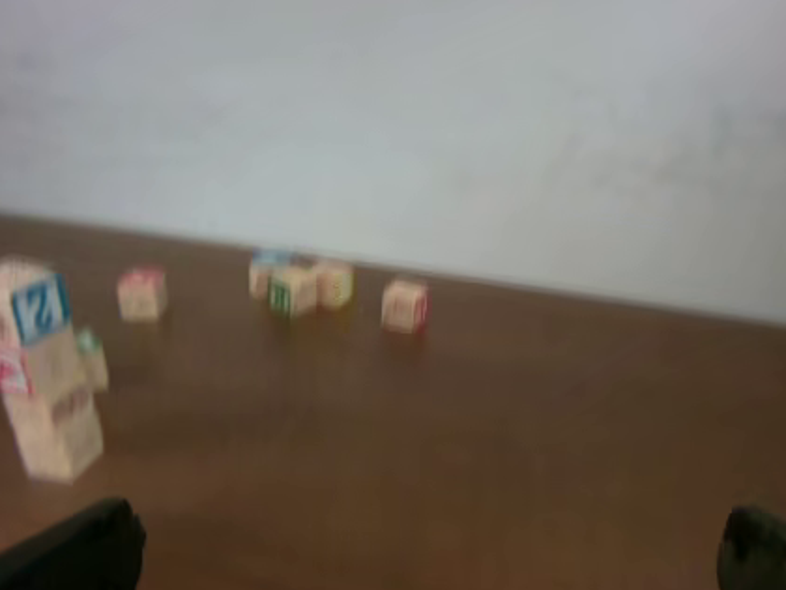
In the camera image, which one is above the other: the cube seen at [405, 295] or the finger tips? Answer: The cube seen at [405, 295] appears above the finger tips in the camera image.
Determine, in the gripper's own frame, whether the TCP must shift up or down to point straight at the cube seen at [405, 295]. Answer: Move down.
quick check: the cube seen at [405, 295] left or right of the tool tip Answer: Left!
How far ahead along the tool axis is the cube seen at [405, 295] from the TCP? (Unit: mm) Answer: Something like 411 mm.
